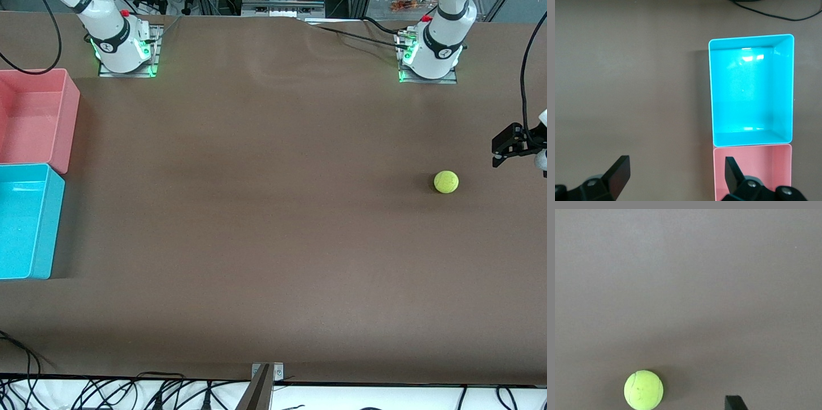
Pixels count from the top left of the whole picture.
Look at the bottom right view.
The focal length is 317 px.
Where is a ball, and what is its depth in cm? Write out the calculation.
Position in the image: (643, 389)
Edges: (623, 391), (663, 391)
Apparent size = 663 - 623 = 40 px
Real size ≈ 6.6 cm
Depth = focal length · real size / apparent size = 317 · 6.6 / 40 = 52.3 cm
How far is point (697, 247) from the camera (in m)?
0.552
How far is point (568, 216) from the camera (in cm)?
55.7
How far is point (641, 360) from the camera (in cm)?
56.3
